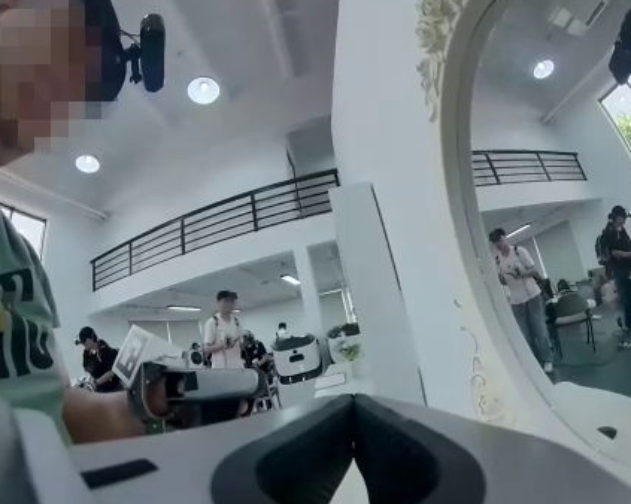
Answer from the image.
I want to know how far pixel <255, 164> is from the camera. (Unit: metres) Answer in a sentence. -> The distance between the camera and pixel <255, 164> comes out to 4.3 m.
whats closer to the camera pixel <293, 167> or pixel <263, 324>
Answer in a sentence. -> Looking at pixel <293, 167> and pixel <263, 324>, what sits nearer the lens is pixel <293, 167>.
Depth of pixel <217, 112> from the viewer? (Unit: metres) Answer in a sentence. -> The distance between the camera and pixel <217, 112> comes out to 4.2 m.
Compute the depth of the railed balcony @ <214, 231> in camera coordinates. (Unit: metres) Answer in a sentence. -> Looking through the camera, the railed balcony @ <214, 231> is about 4.0 m away.
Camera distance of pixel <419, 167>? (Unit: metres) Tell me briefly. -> The camera depth at pixel <419, 167> is 0.5 m.
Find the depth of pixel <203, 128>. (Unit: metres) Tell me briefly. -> The distance from the camera to pixel <203, 128> is 4.3 m.
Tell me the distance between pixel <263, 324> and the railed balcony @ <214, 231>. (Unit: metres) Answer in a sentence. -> The railed balcony @ <214, 231> lies at a distance from pixel <263, 324> of about 2.4 m.
